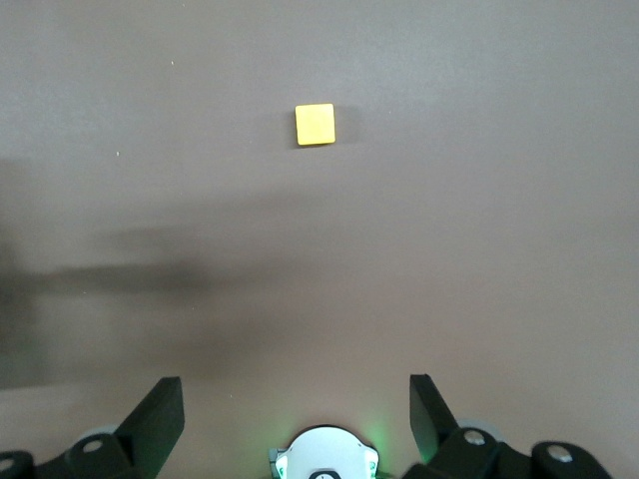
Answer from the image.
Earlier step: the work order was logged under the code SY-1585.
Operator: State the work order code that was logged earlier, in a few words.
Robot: SY-1585
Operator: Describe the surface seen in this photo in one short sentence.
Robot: It is a plain, smooth grey-brown surface.
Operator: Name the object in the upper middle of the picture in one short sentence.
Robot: It is a small yellow block.
Operator: So how far away from us is the block at x=315, y=124 in this picture in centimeters?
Robot: 51.8 centimetres.
Operator: Work out how far point x=445, y=270 is from the camera's viewpoint. I need it in centimeters.
Robot: 61.5 centimetres.
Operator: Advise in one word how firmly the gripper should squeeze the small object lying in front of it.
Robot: Gently
